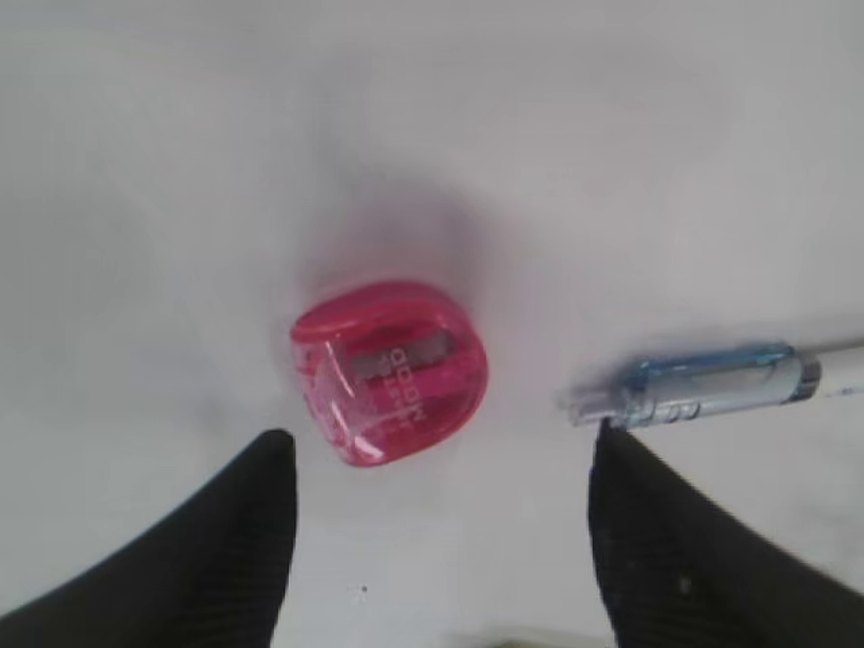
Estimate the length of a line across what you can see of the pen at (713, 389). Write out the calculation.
Real size ~ 1.5 cm
Endpoints: (708, 350), (717, 413)
Apparent size = sqrt((717 - 708)**2 + (413 - 350)**2) = 64 px
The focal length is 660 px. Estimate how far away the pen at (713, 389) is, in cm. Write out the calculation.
Depth = focal length * real size / apparent size = 660 * 1.5 / 64 = 15.5 cm
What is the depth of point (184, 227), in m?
0.14
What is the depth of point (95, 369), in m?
0.15
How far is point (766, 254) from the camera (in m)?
0.16
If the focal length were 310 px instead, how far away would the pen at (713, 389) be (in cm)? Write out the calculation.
Depth = focal length * real size / apparent size = 310 * 1.5 / 64 = 7.3 cm
